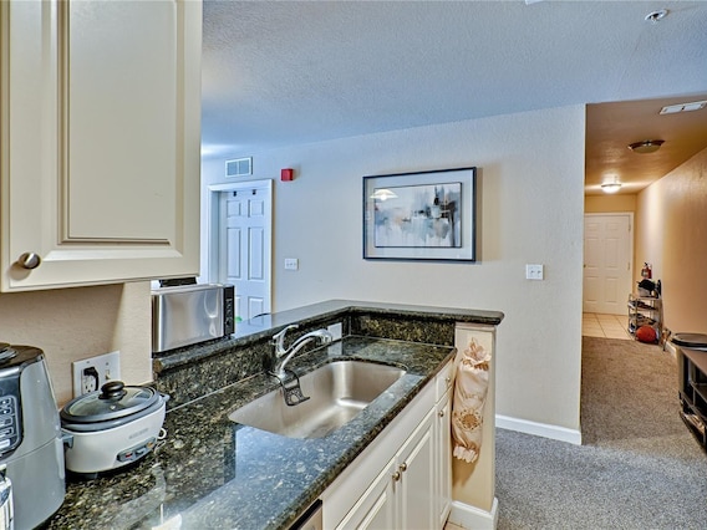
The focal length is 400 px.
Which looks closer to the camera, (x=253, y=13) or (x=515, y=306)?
(x=253, y=13)

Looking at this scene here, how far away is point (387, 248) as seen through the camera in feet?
11.3

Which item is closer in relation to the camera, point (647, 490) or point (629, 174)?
point (647, 490)

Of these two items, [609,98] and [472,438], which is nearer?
[472,438]

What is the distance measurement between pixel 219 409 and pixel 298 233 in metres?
2.85

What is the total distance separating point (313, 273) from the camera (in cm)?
390

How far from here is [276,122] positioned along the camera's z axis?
127 inches

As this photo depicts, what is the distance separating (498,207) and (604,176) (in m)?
3.52

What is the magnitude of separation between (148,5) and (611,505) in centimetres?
282

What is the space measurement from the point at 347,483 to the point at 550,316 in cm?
236

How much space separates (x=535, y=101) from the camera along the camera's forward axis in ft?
8.76

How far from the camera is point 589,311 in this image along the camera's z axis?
7.63 metres

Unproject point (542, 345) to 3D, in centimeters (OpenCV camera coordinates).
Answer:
(138, 59, 289)

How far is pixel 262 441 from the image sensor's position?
103 centimetres

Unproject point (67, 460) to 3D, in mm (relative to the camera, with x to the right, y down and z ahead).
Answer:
(-581, 399, 825)

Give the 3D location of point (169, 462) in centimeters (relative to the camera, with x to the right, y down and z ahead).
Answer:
(-42, 45, 93)

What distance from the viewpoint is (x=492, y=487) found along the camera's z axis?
188 cm

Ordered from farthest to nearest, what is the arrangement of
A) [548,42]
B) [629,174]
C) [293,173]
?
1. [629,174]
2. [293,173]
3. [548,42]

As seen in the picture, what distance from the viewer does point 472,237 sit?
3.06m

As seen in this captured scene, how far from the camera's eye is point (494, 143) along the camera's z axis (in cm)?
301

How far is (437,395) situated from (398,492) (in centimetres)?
47

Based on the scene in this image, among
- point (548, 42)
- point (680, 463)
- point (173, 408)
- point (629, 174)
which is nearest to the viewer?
point (173, 408)

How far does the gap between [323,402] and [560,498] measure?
149cm
